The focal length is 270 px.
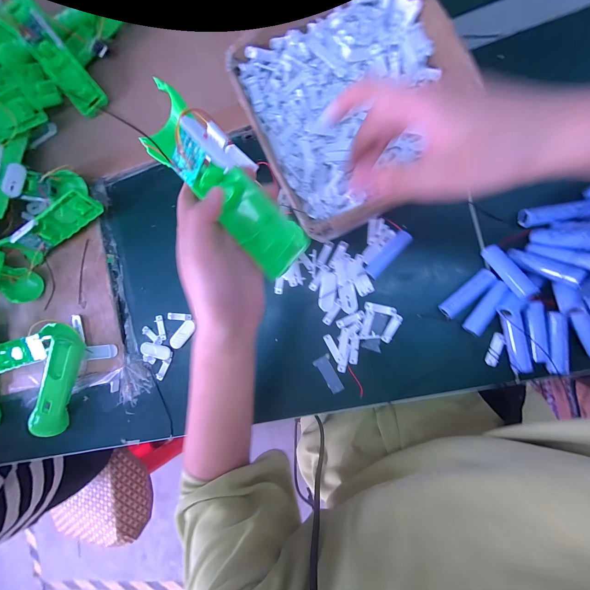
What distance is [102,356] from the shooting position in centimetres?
39.5

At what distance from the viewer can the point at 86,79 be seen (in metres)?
0.400

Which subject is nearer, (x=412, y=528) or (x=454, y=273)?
(x=412, y=528)

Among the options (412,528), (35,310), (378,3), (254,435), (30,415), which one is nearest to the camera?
(412,528)

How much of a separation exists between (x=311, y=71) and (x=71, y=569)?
2162 mm

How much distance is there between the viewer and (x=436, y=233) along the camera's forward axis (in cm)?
33.3

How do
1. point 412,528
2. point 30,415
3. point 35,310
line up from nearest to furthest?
point 412,528
point 30,415
point 35,310

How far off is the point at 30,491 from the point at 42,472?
32 millimetres

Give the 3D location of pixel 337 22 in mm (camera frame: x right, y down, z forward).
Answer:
(45, -286, 290)

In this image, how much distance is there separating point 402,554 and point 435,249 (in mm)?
300

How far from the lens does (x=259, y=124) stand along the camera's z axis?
305 millimetres

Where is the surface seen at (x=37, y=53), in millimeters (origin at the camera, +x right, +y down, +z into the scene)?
(-363, -341, 387)

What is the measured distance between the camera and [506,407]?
0.364m

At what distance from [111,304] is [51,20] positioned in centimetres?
40.4

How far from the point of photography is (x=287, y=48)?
0.301 meters

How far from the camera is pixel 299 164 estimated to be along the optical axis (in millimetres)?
301

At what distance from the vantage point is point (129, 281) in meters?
0.409

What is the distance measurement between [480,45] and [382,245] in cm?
26.1

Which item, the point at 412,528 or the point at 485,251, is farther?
the point at 485,251

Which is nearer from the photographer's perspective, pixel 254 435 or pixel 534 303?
pixel 534 303

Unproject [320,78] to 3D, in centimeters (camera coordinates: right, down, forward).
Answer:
(2.8, -23.8, 30.2)

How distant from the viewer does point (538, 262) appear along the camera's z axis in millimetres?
286

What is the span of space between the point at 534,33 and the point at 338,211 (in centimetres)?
31.5
